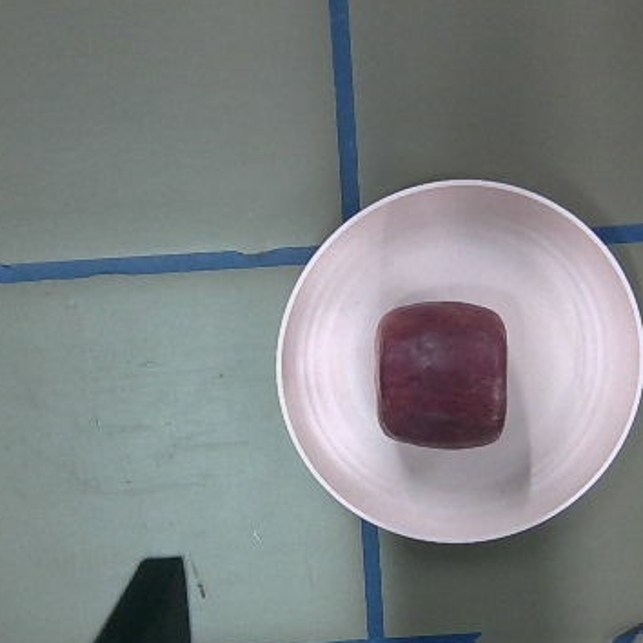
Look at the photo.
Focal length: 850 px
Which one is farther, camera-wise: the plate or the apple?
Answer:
the plate
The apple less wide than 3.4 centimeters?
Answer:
no
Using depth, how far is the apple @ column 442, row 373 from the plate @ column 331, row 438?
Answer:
9.9 centimeters
